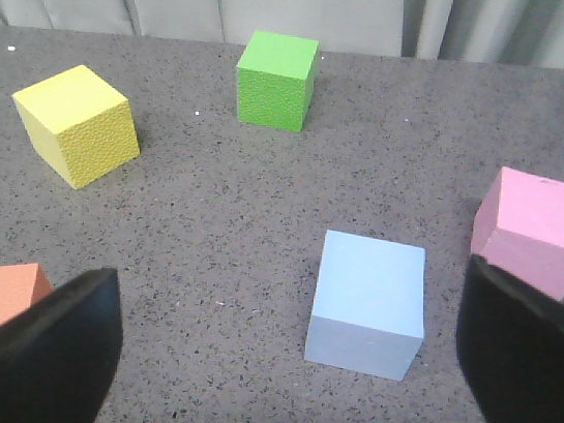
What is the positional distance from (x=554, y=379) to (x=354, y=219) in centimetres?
32.5

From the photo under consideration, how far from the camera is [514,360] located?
0.084m

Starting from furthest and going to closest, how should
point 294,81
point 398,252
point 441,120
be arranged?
point 441,120 → point 294,81 → point 398,252

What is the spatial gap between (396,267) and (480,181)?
175mm

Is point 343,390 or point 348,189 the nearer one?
point 343,390

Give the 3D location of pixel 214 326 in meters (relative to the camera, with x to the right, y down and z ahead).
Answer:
(-0.044, 0.075, 0.338)

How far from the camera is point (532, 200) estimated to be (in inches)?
13.37

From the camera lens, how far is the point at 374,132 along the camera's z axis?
466mm

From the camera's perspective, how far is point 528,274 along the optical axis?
13.59 inches

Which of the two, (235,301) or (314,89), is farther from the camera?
(314,89)

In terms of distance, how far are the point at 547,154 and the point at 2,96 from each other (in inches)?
19.76

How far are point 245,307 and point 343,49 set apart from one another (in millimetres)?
328

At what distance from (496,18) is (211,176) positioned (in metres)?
0.350

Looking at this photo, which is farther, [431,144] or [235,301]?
[431,144]

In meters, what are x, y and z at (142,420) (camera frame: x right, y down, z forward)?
(-0.080, 0.119, 0.300)

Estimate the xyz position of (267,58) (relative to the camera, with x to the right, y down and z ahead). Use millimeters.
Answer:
(-12, -132, 430)

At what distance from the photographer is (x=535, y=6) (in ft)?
1.798

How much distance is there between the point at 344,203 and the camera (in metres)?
0.409

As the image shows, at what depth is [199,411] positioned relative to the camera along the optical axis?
30.4 cm

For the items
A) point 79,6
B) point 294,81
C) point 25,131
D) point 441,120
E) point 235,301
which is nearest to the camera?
point 235,301

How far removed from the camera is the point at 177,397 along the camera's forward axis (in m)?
0.309

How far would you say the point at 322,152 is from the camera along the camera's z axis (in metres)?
0.446

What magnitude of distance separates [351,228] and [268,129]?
129 millimetres
